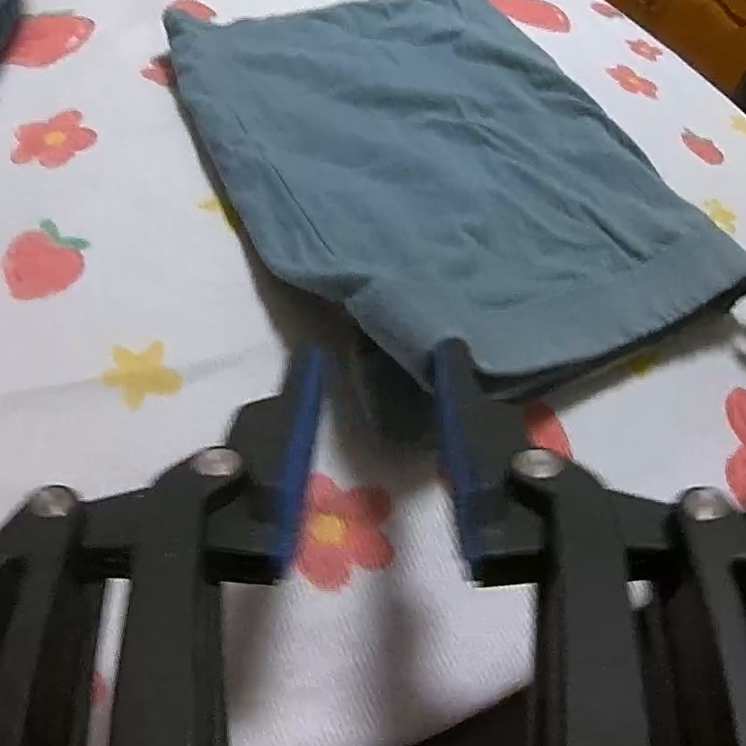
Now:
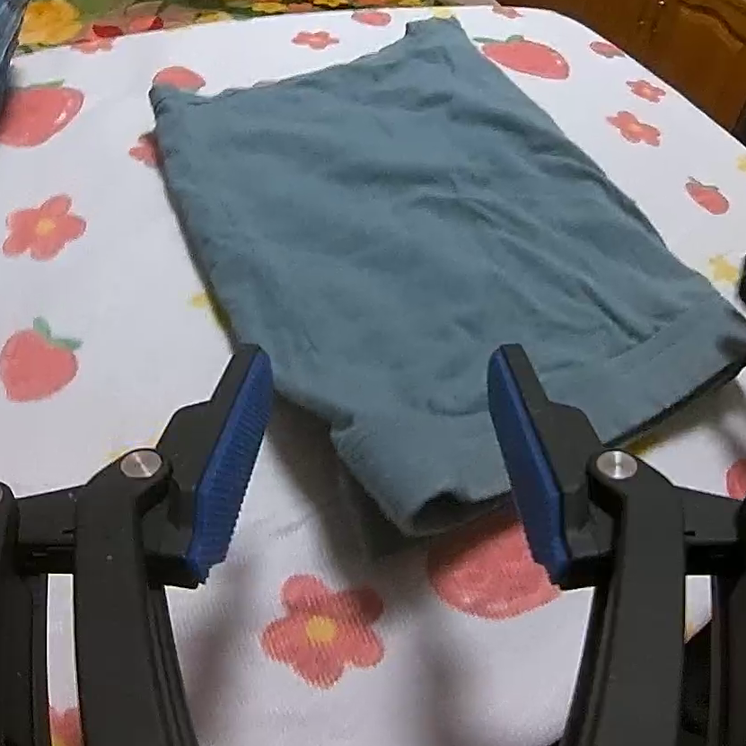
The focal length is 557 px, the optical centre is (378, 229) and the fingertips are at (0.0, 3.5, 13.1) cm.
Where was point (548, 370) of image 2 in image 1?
[551, 279]
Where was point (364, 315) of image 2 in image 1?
[373, 219]
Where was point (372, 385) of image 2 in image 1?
[383, 280]
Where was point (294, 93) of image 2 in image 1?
[304, 24]
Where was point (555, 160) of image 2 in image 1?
[557, 96]
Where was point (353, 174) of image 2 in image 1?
[362, 96]
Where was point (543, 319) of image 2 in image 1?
[546, 234]
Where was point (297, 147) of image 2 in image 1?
[308, 71]
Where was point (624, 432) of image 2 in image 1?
[628, 342]
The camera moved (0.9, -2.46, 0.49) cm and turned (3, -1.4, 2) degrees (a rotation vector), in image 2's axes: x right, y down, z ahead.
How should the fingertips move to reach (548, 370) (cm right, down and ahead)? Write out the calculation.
Same point in image 1: (551, 279)
Lens distortion: too large to triangulate
Depth by eye ≈ 19.4 cm
Right of the camera ≈ 6.3 cm
Down from the camera ≈ 5.2 cm
Offset = (right, down, depth) − fingertips = (6.3, 5.2, 19.4) − (0.0, 3.5, 13.1) = (6.3, 1.7, 6.3) cm
Between the fingers? no
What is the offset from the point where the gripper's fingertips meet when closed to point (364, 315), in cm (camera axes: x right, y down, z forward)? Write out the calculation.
Same point in image 1: (373, 219)
Lens distortion: small
Corrected for the turn = (373, 219) rotated by (-3, 1.4, -2) degrees = (387, 248)
Disparity in y = 248 − 315 = -67 px
Pixels from centre = 248 − 229 = 19 px
Depth = (focal length × move down − pixels from centre × move ahead) ÷ disparity = (557 × (-2.46) − 19 × 0.49) ÷ (-67) = (-1370.22 − 9.31) ÷ (-67) = -1379.53 ÷ (-67) = 20.6 cm
Right of the camera = (x − centre x) × depth ÷ focal length = (364 − 378) × 20.6 ÷ 557 = -0.5 cm
Down from the camera = (y − centre y) × depth ÷ focal length = (315 − 229) × 20.6 ÷ 557 = 3.2 cm
Offset = (right, down, depth) − fingertips = (-0.5, 3.2, 20.6) − (0.0, 3.5, 13.1) = (-0.5, -0.3, 7.5) cm
Between the fingers? no
